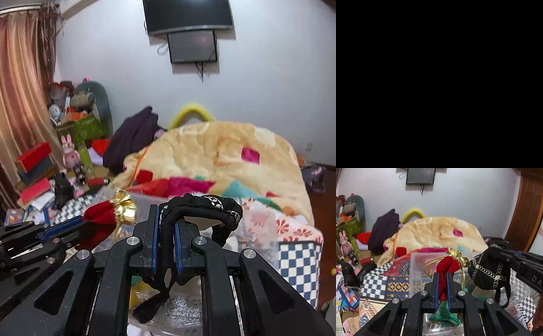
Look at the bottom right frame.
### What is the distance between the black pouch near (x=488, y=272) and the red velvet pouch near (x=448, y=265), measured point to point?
~6.4 cm

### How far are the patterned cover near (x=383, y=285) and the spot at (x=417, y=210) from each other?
~136.6 cm

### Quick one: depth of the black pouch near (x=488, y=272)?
~12.6 cm

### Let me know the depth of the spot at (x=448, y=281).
~9.8 cm

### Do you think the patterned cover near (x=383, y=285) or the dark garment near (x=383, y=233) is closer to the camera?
the patterned cover

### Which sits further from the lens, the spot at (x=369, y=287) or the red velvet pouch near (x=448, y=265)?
the spot at (x=369, y=287)

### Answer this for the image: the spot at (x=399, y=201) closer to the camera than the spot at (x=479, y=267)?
no

